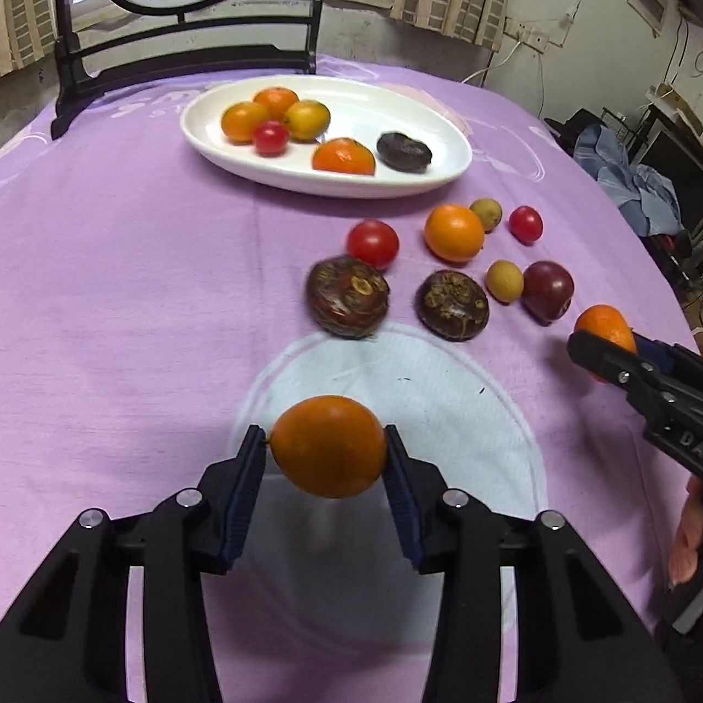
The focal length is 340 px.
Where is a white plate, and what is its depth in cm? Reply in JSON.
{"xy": [367, 111], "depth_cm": 29.7}
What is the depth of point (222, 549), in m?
0.064
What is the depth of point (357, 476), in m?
0.100
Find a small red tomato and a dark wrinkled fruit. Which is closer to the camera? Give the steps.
Small red tomato: at (373, 240), depth ≈ 16.8 cm
Dark wrinkled fruit: at (406, 153), depth ≈ 22.6 cm
Depths: 16.8 < 22.6
Answer: small red tomato
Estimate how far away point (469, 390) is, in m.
0.161
